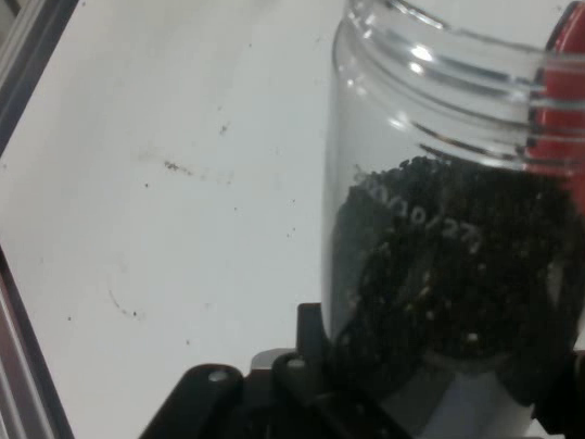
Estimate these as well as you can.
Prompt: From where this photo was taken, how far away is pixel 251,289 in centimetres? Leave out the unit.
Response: 41.9

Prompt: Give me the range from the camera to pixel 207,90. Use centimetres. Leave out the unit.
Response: 49.4

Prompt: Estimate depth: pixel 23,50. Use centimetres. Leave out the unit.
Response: 88.2

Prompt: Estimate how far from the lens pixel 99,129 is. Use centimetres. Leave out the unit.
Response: 59.5

